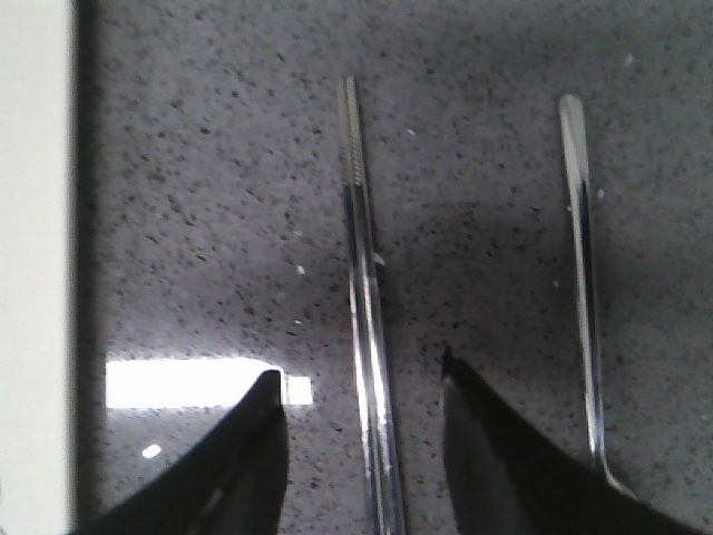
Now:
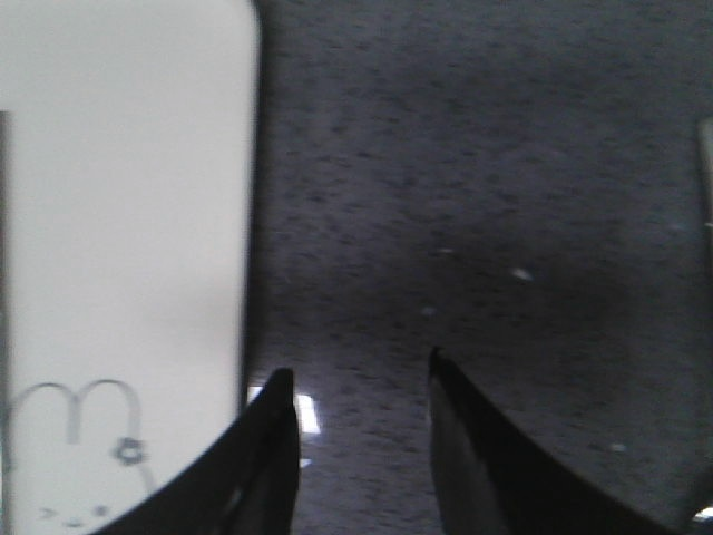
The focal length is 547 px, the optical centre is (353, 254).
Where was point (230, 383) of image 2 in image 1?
[69, 372]
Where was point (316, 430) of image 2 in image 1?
[165, 416]
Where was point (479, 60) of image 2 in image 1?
[324, 27]
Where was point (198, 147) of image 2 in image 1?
[24, 126]
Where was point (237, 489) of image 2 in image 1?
on the gripper
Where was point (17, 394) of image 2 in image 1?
out of view
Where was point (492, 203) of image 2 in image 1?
[341, 179]
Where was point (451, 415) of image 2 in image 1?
on the gripper
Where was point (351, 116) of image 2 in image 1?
[189, 89]
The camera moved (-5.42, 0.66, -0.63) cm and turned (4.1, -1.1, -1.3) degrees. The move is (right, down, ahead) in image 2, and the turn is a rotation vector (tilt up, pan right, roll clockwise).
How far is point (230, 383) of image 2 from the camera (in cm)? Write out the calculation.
Match in image 1: (69, 372)
Lens distortion: small
With the camera's turn undone = (69, 372) rotated by (-4.1, 1.1, 1.3) degrees = (74, 406)
Parallax in x = 74 − 230 = -156 px
Pixels from centre = 74 − 353 = -279 px
Depth = (focal length × move right − pixels from centre × move ahead) ÷ parallax = (547 × (-5.42) − (-279) × (-0.63)) ÷ (-156) = (-2964.74 − 175.77) ÷ (-156) = -3140.51 ÷ (-156) = 20.1 cm
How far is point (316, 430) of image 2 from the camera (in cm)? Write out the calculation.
Match in image 1: (165, 416)
Lens distortion: small
With the camera's turn undone = (165, 416) rotated by (-4.1, 1.1, 1.3) degrees = (168, 454)
Parallax in x = 168 − 316 = -148 px
Pixels from centre = 168 − 353 = -185 px
Depth = (focal length × move right − pixels from centre × move ahead) ÷ parallax = (547 × (-5.42) − (-185) × (-0.63)) ÷ (-148) = (-2964.74 − 116.55) ÷ (-148) = -3081.29 ÷ (-148) = 20.8 cm
